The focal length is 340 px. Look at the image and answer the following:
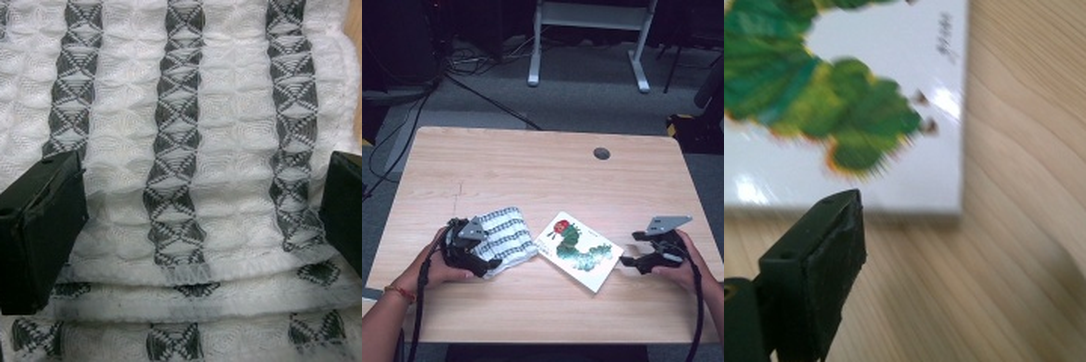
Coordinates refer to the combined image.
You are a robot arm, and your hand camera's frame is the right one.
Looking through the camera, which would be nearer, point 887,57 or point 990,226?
point 990,226

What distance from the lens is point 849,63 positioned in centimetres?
14.3

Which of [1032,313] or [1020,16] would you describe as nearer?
[1032,313]

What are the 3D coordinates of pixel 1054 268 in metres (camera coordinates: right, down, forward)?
(0.051, 0.029, 0.109)

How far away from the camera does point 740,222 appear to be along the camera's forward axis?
5.31 inches

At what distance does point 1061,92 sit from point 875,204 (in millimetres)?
93

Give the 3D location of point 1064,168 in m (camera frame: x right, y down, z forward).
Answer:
(0.061, -0.005, 0.124)

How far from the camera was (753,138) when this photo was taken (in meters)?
0.132

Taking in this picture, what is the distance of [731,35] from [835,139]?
0.254ft

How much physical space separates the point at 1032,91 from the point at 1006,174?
1.70 inches

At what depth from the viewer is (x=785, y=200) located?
0.393 feet

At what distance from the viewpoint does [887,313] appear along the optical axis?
11.2cm

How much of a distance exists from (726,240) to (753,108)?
0.163 ft

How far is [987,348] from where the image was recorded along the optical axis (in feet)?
0.334

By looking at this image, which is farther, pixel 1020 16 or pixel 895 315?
pixel 1020 16

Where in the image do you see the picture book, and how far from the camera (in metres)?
(817, 89), 0.139 metres

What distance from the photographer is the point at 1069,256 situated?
11.0cm

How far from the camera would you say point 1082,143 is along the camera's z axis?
0.128 meters
